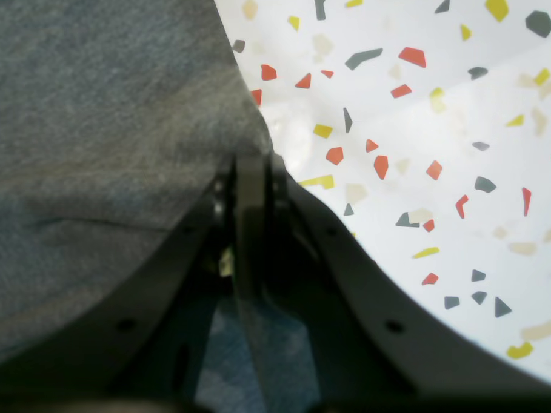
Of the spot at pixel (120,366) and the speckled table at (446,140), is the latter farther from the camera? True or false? true
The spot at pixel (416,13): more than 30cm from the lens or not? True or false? false
